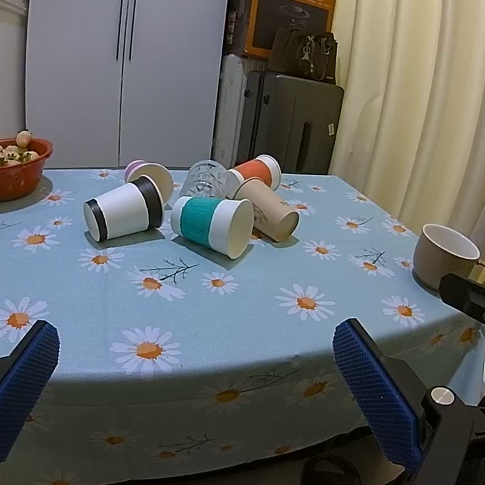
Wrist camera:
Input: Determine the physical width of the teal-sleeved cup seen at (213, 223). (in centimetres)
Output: 6.1
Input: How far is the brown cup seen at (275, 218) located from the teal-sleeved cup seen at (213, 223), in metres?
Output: 0.102
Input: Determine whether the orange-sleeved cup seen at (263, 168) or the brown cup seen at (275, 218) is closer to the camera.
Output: brown cup
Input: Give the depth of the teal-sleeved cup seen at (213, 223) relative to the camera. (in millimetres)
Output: 409
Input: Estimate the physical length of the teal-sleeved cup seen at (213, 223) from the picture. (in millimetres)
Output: 104
